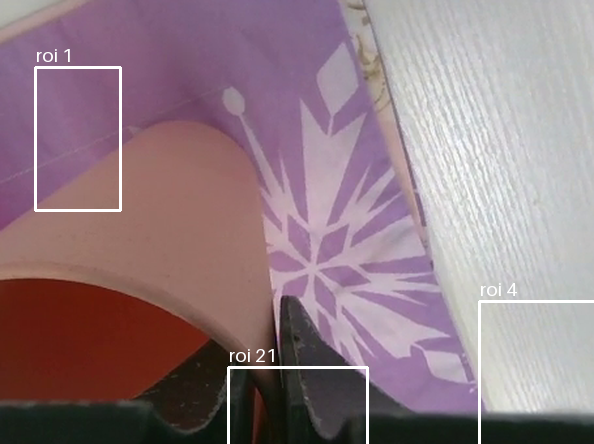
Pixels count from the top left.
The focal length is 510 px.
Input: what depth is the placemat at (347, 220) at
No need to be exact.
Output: 22 cm
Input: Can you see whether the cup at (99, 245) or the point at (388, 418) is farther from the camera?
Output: the cup at (99, 245)
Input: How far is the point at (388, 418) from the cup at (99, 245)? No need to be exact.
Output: 8 cm
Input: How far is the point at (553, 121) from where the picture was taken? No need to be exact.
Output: 21 cm
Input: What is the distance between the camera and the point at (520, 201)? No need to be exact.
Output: 22 cm
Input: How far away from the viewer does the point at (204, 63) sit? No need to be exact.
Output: 20 cm
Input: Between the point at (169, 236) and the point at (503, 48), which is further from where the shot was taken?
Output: the point at (503, 48)
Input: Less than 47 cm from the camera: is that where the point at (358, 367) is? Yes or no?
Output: yes
